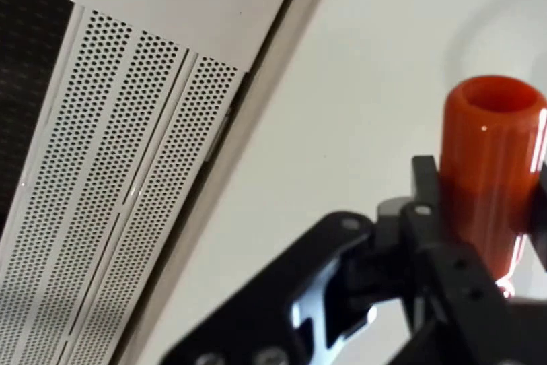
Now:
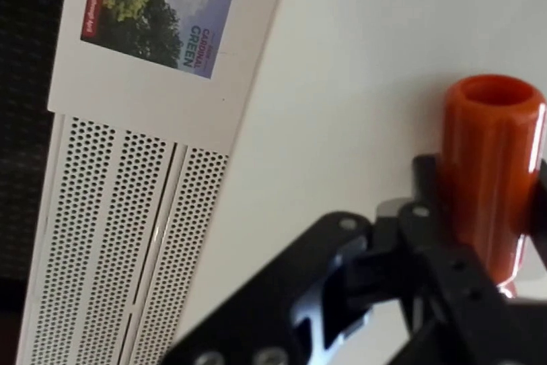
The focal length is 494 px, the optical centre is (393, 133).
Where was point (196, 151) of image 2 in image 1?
[206, 60]
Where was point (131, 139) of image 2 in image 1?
[146, 39]
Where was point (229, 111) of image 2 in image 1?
[244, 25]
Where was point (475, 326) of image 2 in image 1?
on the gripper
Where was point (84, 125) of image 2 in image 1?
[102, 20]
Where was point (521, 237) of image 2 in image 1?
moved
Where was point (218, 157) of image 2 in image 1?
[226, 68]
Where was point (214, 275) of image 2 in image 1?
[273, 129]
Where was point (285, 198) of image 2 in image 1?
[344, 68]
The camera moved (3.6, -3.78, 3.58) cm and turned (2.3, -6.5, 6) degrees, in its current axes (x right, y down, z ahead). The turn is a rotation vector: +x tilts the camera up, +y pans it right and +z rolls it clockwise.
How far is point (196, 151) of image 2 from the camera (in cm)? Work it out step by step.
Same point in image 1: (206, 60)
Lens distortion: small
Without the rotation = (206, 60) rotated by (-2.3, 6.5, -6) degrees = (263, 99)
Parallax in x = 263 - 196 = 67 px
Pixels from centre = 263 - 393 = -130 px
Depth = (focal length · move right - pixels from centre · move ahead) / parallax = (494 · 3.6 - (-130) · 3.58) / 67 = (1778.4 - (-465.4)) / 67 = 2243.8 / 67 = 33.5 cm
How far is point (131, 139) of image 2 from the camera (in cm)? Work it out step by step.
Same point in image 1: (146, 39)
Lens distortion: small
Without the rotation = (146, 39) rotated by (-2.3, 6.5, -6) degrees = (207, 85)
Parallax in x = 207 - 131 = 76 px
Pixels from centre = 207 - 393 = -186 px
Depth = (focal length · move right - pixels from centre · move ahead) / parallax = (494 · 3.6 - (-186) · 3.58) / 76 = (1778.4 - (-665.88)) / 76 = 2444.28 / 76 = 32.2 cm
